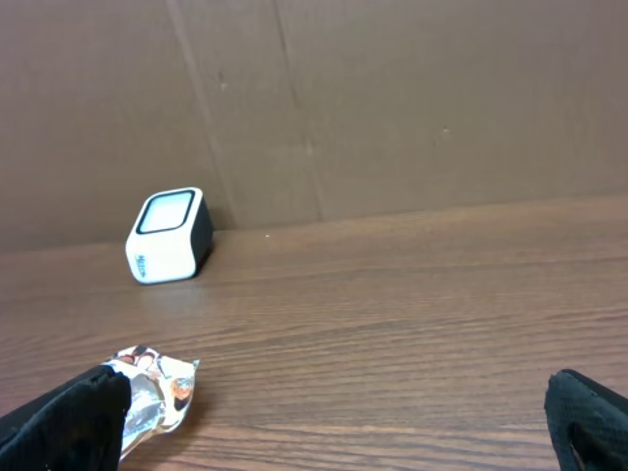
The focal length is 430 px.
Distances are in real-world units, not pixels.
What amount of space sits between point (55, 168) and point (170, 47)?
1.035 feet

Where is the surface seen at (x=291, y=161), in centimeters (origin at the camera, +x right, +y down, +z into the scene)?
(-3.2, -10.9, 62.8)

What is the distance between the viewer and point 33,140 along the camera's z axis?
0.728m

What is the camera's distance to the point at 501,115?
0.526 metres

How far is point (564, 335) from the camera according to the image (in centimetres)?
33.3

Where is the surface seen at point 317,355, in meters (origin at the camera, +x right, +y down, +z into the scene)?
(0.004, 0.107, 0.383)

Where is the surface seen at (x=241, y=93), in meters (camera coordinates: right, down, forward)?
(-0.100, -0.198, 0.599)

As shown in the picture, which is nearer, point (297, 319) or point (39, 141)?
point (297, 319)

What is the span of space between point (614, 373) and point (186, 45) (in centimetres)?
60.8

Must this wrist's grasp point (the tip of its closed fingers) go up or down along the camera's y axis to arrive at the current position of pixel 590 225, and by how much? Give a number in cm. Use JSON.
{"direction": "up", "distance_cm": 4.6}

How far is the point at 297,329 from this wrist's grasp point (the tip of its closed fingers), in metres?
0.335

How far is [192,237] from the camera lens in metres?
0.566

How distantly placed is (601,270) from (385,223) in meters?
0.278

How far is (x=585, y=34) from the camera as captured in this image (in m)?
0.462

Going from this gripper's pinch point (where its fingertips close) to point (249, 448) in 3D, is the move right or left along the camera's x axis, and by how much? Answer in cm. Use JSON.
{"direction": "left", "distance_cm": 5.3}

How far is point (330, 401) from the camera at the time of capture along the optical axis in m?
0.330

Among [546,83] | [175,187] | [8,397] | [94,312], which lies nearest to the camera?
[8,397]

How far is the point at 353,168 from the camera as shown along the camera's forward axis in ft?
1.994

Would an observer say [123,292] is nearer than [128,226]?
Yes

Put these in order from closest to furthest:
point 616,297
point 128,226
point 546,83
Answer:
point 616,297 → point 546,83 → point 128,226

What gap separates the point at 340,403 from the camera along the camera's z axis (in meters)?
0.325

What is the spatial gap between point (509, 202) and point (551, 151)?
8.5cm

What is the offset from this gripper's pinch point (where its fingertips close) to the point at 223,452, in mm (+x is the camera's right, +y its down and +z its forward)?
(-72, 122, 217)

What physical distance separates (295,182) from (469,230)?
26.4cm

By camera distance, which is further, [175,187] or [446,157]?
[175,187]

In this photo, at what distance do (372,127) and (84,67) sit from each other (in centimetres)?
43.1

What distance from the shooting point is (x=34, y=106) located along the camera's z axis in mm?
696
